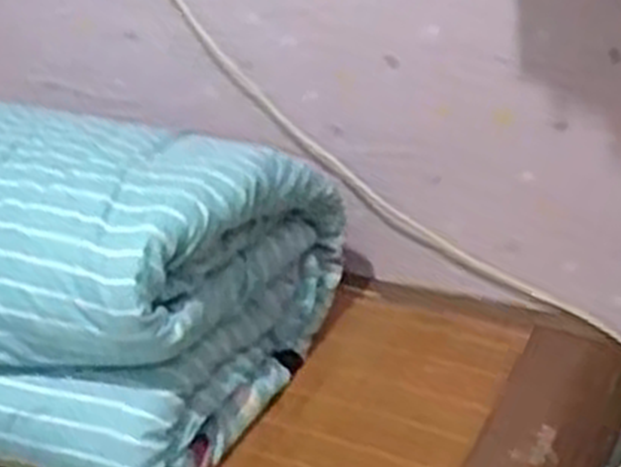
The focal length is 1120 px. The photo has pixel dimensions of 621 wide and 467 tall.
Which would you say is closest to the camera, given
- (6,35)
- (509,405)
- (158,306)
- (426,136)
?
(158,306)

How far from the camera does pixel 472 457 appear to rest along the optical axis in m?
1.381

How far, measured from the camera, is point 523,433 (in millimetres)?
1395

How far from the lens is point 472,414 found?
144.2cm

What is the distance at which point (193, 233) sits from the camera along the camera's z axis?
124.2cm

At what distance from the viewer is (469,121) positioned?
5.026ft

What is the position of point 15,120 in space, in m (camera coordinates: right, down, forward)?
(-0.374, -0.145, 1.408)

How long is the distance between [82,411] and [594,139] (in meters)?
0.725

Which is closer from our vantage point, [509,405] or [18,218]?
[18,218]

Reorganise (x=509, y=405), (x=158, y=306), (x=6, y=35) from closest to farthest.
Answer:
1. (x=158, y=306)
2. (x=509, y=405)
3. (x=6, y=35)

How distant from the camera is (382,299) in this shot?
5.425 feet

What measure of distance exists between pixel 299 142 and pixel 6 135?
426 millimetres

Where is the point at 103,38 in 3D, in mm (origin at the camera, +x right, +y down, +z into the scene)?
(-323, -305, 1752)

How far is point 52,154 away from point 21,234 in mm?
127

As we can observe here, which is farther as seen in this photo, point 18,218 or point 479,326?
point 479,326

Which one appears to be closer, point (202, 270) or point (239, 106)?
point (202, 270)

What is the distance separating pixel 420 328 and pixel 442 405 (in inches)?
6.44

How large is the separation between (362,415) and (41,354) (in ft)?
1.437

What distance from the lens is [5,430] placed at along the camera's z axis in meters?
1.318

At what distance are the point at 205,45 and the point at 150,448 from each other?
0.673 meters

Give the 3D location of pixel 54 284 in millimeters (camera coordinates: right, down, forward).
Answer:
(-290, 57, 1251)

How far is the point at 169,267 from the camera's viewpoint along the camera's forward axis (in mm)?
1225

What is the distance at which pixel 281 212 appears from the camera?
4.751ft
